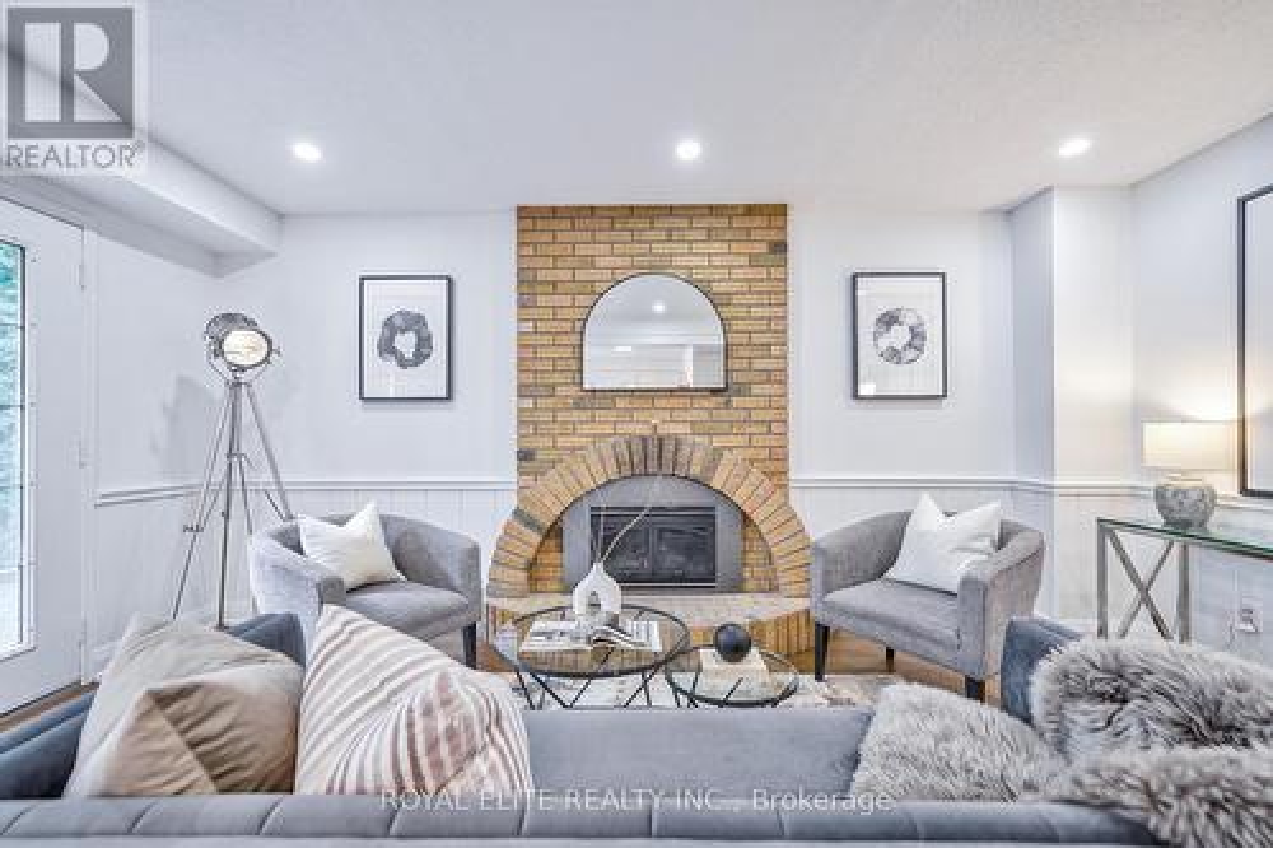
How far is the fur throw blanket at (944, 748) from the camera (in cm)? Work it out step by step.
Edges: (860, 744), (1063, 764)
Physical span ≈ 36.6 cm
Apparent span = sqrt((1063 - 860)^2 + (764 - 744)^2) = 204 px
Focal length ≈ 610 px
Depth = focal length * physical span / apparent span = 610 * 36.6 / 204 = 109.4 cm
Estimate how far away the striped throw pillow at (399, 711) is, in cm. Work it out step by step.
Edges: (297, 723), (526, 725)
Physical span ≈ 32.9 cm
Apparent span = sqrt((526 - 297)^2 + (725 - 723)^2) = 229 px
Depth = focal length * physical span / apparent span = 610 * 32.9 / 229 = 87.6 cm
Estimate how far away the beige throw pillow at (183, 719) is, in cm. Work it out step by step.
Edges: (89, 709), (299, 709)
Physical span ≈ 30.8 cm
Apparent span = 299 - 89 = 210 px
Depth = focal length * physical span / apparent span = 610 * 30.8 / 210 = 89.5 cm
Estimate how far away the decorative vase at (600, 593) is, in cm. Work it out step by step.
Edges: (597, 562), (597, 612)
Physical span ≈ 18.6 cm
Apparent span = 612 - 562 = 50 px
Depth = focal length * physical span / apparent span = 610 * 18.6 / 50 = 226.9 cm
